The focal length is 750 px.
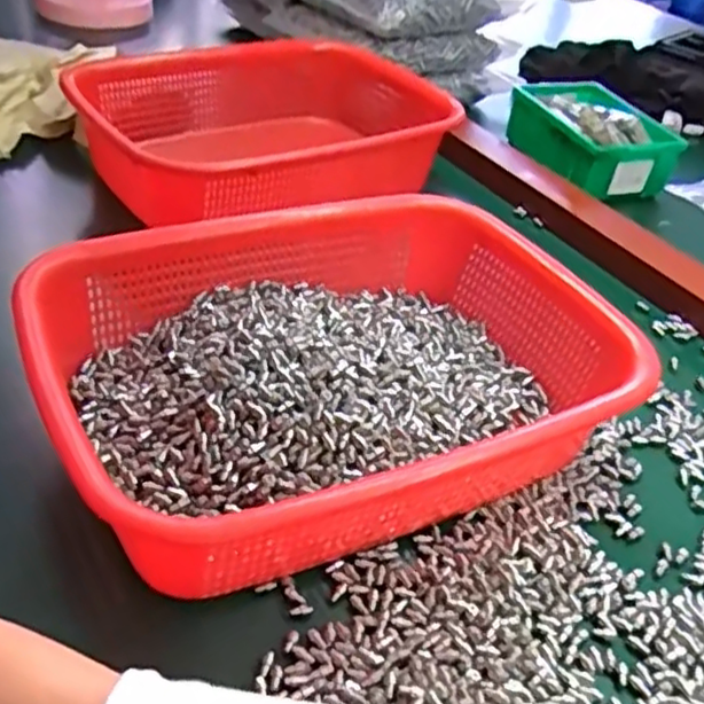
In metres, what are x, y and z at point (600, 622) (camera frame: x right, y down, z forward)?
(0.110, 0.120, 0.338)

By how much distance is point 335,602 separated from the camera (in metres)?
0.327

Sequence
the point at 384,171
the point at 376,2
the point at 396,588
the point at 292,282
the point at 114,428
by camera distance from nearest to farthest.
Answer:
1. the point at 396,588
2. the point at 114,428
3. the point at 292,282
4. the point at 384,171
5. the point at 376,2

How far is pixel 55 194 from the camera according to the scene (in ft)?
2.159

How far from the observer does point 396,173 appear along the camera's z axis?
0.621 metres

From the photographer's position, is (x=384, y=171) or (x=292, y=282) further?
(x=384, y=171)

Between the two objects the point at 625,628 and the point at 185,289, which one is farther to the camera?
the point at 185,289

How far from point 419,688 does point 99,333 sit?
24.5 cm

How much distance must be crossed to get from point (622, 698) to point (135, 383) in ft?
0.880

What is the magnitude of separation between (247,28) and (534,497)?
0.787 metres

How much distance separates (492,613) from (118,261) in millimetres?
255

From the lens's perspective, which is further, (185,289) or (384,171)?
(384,171)

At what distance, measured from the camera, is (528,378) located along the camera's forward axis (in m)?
0.449

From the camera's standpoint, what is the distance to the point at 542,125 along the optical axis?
2.383ft

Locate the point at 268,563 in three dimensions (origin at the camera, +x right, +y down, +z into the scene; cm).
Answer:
(-3.4, 8.7, 30.7)

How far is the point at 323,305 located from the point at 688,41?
2.784 feet

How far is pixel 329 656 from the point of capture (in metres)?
0.303

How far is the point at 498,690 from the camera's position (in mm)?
295

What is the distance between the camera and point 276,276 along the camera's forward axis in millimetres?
458

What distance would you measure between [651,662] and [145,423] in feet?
0.826

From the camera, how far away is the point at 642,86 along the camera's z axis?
869 millimetres

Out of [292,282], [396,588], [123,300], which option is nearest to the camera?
[396,588]

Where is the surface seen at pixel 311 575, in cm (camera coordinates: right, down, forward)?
(-1.8, 9.9, 33.3)
